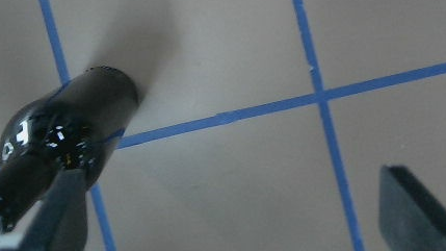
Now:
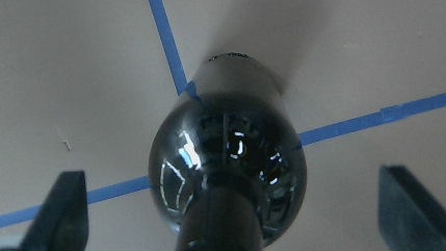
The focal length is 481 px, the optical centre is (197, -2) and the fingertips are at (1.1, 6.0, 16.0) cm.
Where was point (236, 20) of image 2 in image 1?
[110, 41]
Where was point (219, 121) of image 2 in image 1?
[49, 118]
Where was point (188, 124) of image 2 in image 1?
[29, 117]
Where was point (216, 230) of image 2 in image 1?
[9, 179]
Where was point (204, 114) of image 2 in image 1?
[42, 111]
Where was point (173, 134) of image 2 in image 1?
[17, 122]
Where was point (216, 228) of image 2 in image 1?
[10, 178]
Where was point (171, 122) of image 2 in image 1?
[19, 114]
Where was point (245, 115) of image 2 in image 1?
[69, 116]
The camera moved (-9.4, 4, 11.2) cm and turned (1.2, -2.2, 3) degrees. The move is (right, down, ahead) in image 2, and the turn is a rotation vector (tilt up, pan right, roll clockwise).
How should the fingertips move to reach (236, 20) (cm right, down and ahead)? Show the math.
Match in image 1: (110, 41)
Lens distortion: small
Without the rotation = (110, 41) rotated by (-1.2, 2.2, -3) degrees = (131, 55)
Shift in x = 131 - 236 = -105 px
Pixels from centre = 131 - 197 = -66 px
Depth = (focal length · move right - pixels from centre · move ahead) / shift = (481 · (-9.4) - (-66) · 11.2) / (-105) = (-4521.4 - (-739.2)) / (-105) = -3782.2 / (-105) = 36.0 cm
Right of the camera = (x - centre x) · depth / focal length = (236 - 197) · 36.0 / 481 = 2.9 cm
Down from the camera = (y - centre y) · depth / focal length = (20 - (-2)) · 36.0 / 481 = 1.6 cm
Offset = (right, down, depth) - fingertips = (2.9, 1.6, 36.0) - (1.1, 6.0, 16.0) = (1.8, -4.4, 20.0) cm
Between the fingers? no
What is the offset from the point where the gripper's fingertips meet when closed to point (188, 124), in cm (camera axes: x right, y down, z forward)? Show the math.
Match in image 1: (29, 117)
Lens distortion: small
Without the rotation = (29, 117) rotated by (-1.2, 2.2, -3) degrees = (55, 134)
Shift in x = 55 - 188 = -133 px
Pixels from centre = 55 - 197 = -142 px
Depth = (focal length · move right - pixels from centre · move ahead) / shift = (481 · (-9.4) - (-142) · 11.2) / (-133) = (-4521.4 - (-1590.4)) / (-133) = -2931 / (-133) = 22.0 cm
Right of the camera = (x - centre x) · depth / focal length = (188 - 197) · 22.0 / 481 = -0.4 cm
Down from the camera = (y - centre y) · depth / focal length = (124 - (-2)) · 22.0 / 481 = 5.8 cm
Offset = (right, down, depth) - fingertips = (-0.4, 5.8, 22.0) - (1.1, 6.0, 16.0) = (-1.5, -0.2, 6.0) cm
Between the fingers? no
